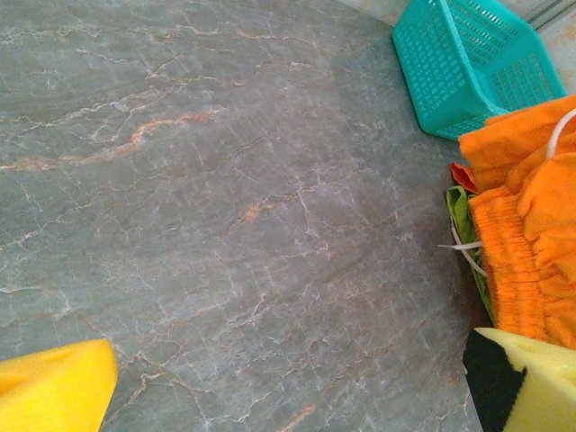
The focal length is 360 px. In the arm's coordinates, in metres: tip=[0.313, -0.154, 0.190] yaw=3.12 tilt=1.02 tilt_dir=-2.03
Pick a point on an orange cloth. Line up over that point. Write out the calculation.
Orange cloth: pixel (525, 207)
Where the gripper would land: (139, 366)
Gap right in the picture ≈ 0.295 m
Gap up in the picture ≈ 0.135 m
Picture right, in the arm's axes = (cos(yaw), sin(yaw)) = (cos(3.12), sin(3.12)) = (-1.000, 0.022)
Picture up, in the arm's axes = (-sin(yaw), cos(yaw)) = (-0.022, -1.000)
Move = gap right × picture right + gap up × picture up = 0.295 × (-1.000, 0.022) + 0.135 × (-0.022, -1.000) = (-0.298, -0.129) m
New position = tip + move = (0.313, -0.154) + (-0.298, -0.129) = (0.015, -0.283) m
Distance to move = √((-0.298)² + (-0.129)²) = 0.325 m
Lined up already (within 0.02 m)? 0.325 ≥ 0.02, so no
